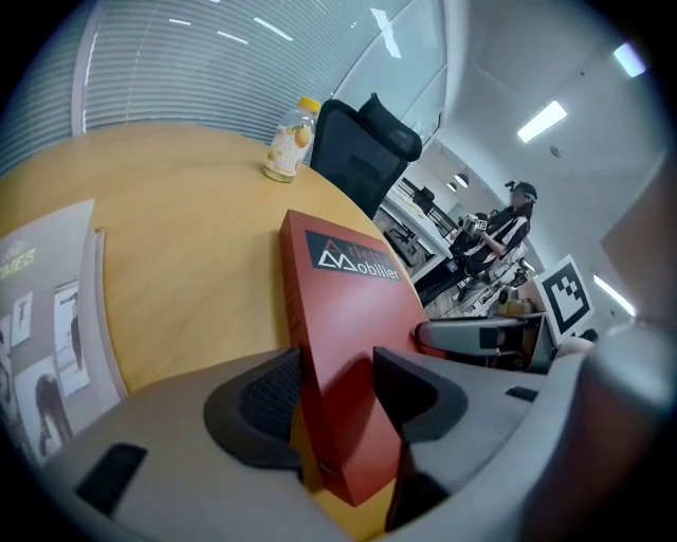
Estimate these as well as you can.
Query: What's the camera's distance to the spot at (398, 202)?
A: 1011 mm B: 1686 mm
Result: A
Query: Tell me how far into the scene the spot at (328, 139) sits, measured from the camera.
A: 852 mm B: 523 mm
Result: B
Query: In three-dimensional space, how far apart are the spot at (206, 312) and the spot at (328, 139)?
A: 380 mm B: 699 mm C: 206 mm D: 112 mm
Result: B
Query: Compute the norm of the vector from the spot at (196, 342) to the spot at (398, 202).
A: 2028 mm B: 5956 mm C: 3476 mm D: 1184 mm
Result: D
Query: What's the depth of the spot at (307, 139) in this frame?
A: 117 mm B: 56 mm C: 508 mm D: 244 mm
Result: D
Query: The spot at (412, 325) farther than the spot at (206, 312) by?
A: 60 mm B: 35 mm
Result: A
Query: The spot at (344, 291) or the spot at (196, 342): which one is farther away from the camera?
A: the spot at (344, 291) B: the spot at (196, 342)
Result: A
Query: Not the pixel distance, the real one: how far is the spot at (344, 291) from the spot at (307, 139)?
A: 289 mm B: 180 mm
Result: A
